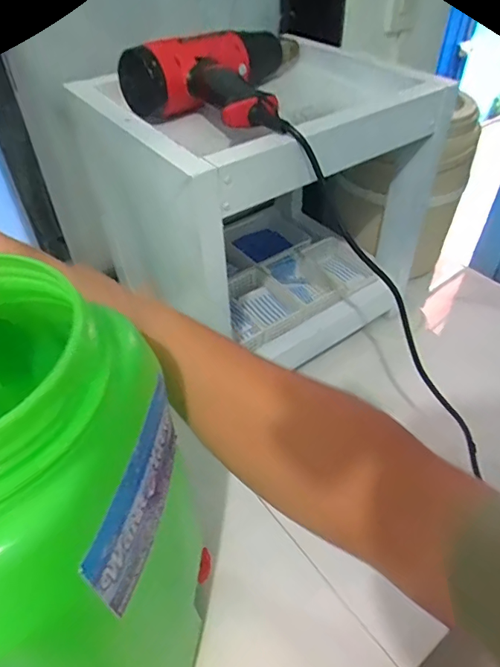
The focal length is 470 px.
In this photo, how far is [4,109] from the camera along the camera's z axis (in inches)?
20.25

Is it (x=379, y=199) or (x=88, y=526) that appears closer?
(x=88, y=526)

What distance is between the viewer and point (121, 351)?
0.722ft

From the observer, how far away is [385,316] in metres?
0.707

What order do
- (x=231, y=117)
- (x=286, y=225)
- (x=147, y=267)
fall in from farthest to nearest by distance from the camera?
(x=286, y=225) > (x=147, y=267) > (x=231, y=117)

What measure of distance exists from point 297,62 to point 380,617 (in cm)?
69.3

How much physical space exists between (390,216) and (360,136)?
122mm

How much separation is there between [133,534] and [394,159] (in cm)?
58.3

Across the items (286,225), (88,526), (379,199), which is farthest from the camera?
(286,225)

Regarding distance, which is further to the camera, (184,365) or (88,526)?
(184,365)

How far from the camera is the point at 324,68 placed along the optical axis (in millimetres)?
616

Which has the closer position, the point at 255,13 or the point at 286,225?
the point at 255,13

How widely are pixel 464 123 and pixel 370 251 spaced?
0.773 ft

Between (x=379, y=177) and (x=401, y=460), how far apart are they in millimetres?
492

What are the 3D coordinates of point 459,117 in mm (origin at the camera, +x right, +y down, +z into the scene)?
(326, -335, 724)

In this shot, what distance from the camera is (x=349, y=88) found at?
22.96 inches

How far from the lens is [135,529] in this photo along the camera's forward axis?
0.750ft

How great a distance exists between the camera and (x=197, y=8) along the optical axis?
0.653 metres

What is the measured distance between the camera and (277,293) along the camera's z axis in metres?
0.708

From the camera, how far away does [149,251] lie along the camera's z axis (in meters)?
0.579

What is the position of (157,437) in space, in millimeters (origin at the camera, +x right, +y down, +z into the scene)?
(-50, 57, 254)

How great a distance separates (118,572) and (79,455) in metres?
0.075

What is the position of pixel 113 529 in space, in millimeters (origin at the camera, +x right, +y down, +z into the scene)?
(-60, 87, 206)
